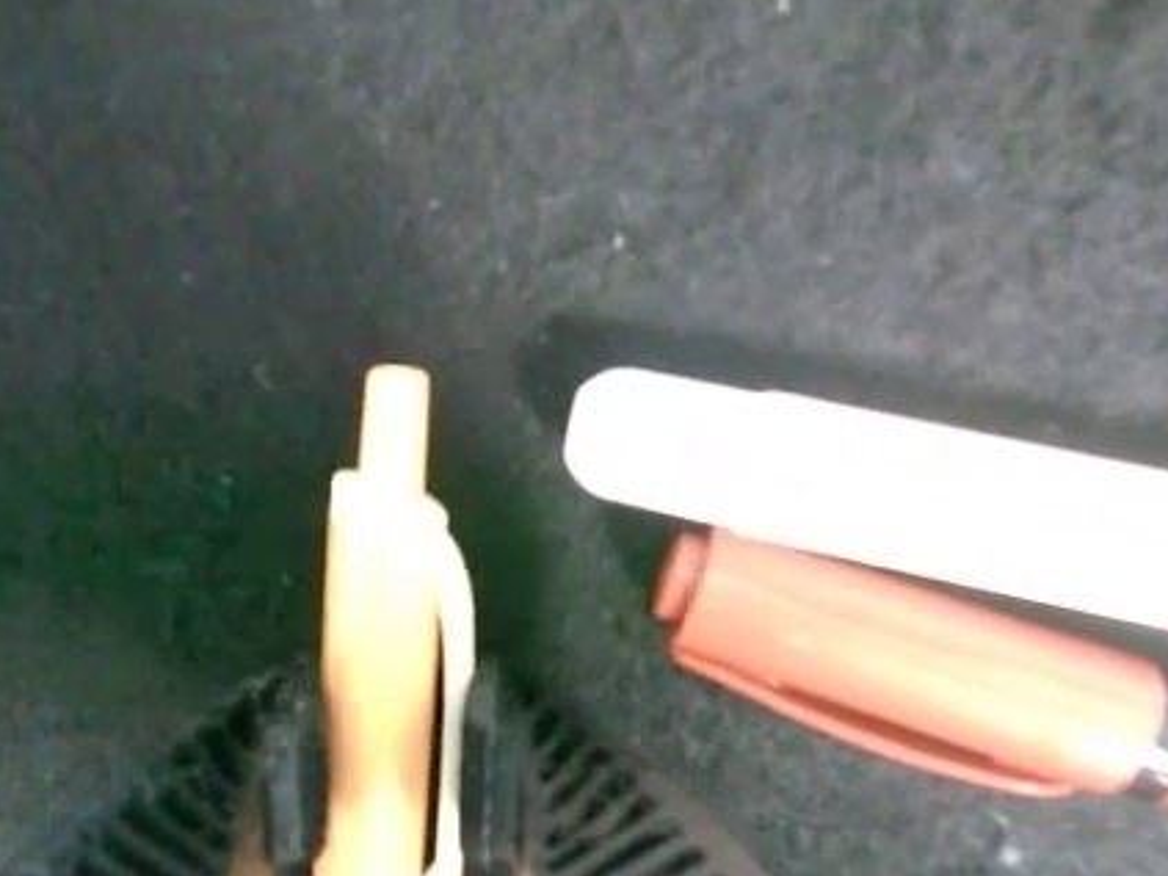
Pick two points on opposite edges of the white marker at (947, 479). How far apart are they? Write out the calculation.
Physical size ≈ 1.4 cm
Opposite edges: (928, 575), (958, 426)
Size in pixels = √((958 − 928)² + (575 − 426)²) = 152 px
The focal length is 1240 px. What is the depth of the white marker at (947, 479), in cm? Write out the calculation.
Distance = focal length × physical size ÷ size in pixels = 1240 × 1.4 ÷ 152 = 11.4 cm
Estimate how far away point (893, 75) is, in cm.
10.5
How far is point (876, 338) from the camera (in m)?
0.111
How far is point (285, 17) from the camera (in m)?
0.113
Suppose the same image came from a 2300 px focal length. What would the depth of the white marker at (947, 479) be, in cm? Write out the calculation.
Distance = focal length × physical size ÷ size in pixels = 2300 × 1.4 ÷ 152 = 21.2 cm
